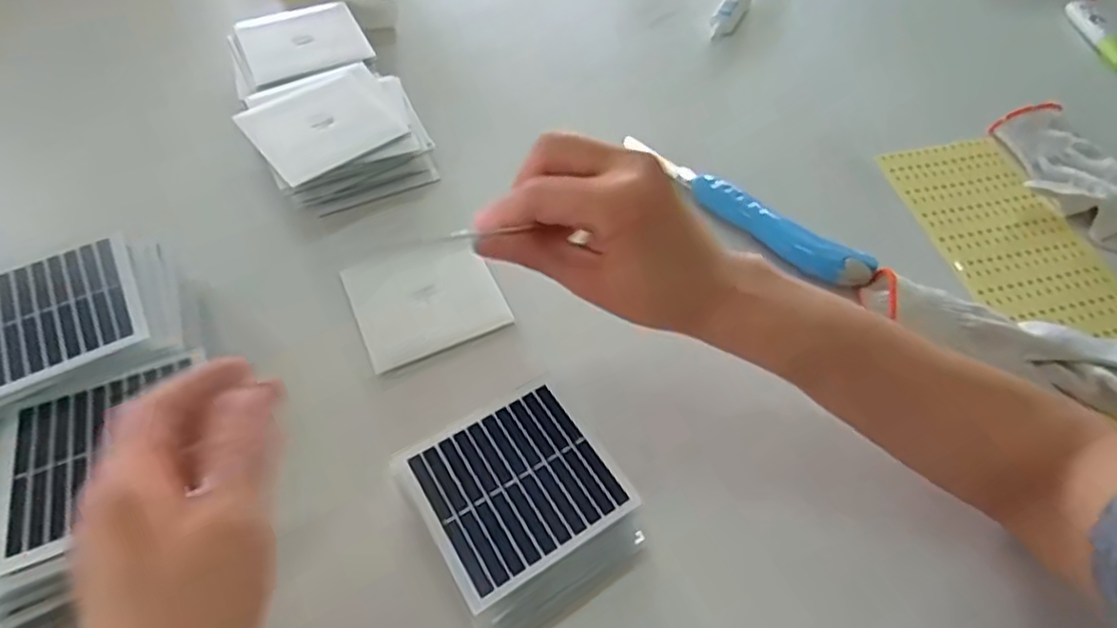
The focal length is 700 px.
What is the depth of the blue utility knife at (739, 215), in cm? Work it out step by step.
Edge pixels: (623, 145), (875, 275)
Real size across the view ≈ 20.3 cm
Size in the image = √((875 − 623)² + (275 − 145)²) = 284 px
Distance = focal length × real size / size in the image = 700 × 20.3 / 284 = 50.0 cm
